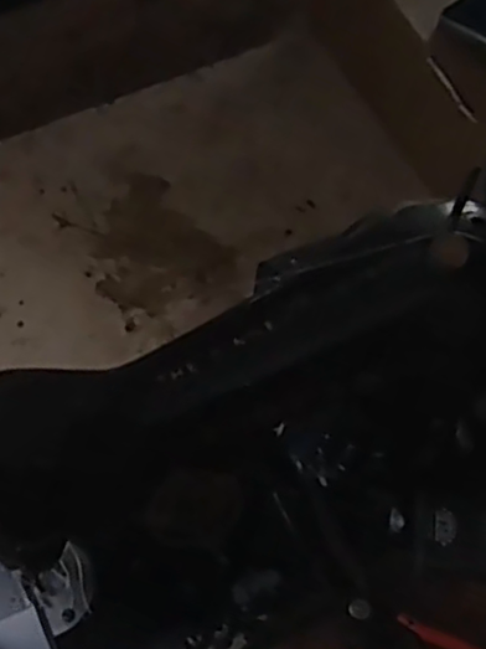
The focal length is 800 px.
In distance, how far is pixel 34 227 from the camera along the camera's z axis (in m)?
0.590

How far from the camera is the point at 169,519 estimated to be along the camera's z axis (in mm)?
470

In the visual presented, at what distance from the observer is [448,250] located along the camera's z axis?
0.343 m

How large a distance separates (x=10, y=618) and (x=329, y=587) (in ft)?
0.600

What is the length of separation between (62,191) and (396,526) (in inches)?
13.44

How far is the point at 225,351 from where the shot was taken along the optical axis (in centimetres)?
33.9

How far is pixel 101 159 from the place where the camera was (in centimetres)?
62.6

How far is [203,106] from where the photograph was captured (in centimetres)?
66.9

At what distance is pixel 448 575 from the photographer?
0.438 metres

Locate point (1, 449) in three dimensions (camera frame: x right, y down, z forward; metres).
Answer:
(-0.097, 0.051, 0.315)

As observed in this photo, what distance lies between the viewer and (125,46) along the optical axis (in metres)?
0.738

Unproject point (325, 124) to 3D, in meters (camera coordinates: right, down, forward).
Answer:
(0.063, -0.149, 0.655)

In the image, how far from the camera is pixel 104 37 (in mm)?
723

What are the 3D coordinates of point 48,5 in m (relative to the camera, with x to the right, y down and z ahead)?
(-0.159, -0.254, 0.702)
